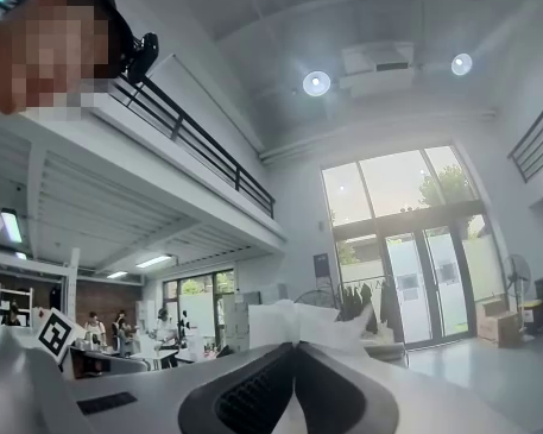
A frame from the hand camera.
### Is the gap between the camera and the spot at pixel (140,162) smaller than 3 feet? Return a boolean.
False

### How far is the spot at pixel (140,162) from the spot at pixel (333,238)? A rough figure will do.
10 feet

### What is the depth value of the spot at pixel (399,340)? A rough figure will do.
7 feet

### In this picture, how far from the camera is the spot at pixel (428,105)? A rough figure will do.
10 feet

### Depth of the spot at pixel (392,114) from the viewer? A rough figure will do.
11 feet

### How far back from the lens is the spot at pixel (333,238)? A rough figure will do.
11 feet

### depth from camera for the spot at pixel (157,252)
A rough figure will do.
12 feet

